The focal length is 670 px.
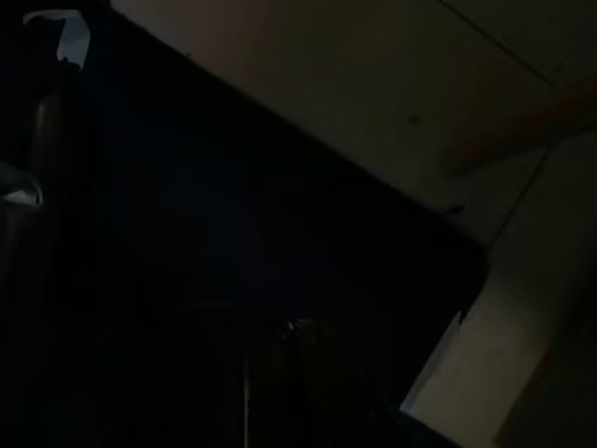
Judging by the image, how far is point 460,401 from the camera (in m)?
0.667

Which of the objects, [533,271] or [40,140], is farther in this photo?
[533,271]

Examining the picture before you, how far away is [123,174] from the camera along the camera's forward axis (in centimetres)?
57.6

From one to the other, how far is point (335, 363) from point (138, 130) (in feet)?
1.700

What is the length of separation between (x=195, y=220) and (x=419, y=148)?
8.56 inches

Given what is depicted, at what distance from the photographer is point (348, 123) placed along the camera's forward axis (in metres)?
0.617

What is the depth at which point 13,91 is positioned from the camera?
551mm

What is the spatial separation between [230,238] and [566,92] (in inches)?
11.84

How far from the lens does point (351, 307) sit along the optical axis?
2.074ft

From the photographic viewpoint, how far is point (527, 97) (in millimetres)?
648

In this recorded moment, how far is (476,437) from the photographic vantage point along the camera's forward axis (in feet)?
2.207

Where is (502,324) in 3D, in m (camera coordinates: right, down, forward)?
(0.197, 0.098, 0.669)

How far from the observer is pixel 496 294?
665 millimetres

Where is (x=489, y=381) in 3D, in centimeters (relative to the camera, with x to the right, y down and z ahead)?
(18.6, 15.4, 67.2)

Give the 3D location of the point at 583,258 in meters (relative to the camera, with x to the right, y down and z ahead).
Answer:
(0.276, 0.034, 0.680)

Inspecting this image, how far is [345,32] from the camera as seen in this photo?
607 mm

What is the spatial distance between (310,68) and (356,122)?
0.212 feet

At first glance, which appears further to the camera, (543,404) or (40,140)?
(543,404)

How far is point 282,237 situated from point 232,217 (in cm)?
5.0

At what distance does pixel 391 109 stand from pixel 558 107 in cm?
21.2
